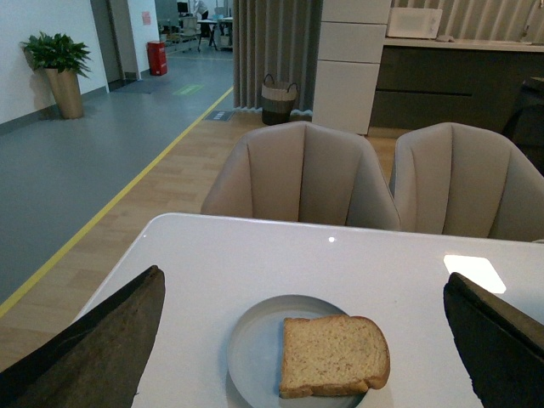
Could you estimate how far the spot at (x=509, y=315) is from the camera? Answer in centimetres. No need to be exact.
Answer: 8 cm.
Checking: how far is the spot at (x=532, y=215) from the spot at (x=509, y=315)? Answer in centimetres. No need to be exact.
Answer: 102 cm.
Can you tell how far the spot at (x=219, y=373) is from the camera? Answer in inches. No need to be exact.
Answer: 18 in.
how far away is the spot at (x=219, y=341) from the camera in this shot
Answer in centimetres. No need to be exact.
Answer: 50 cm.
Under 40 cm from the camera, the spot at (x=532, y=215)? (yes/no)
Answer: No.
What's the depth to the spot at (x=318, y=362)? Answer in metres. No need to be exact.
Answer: 0.43 m.
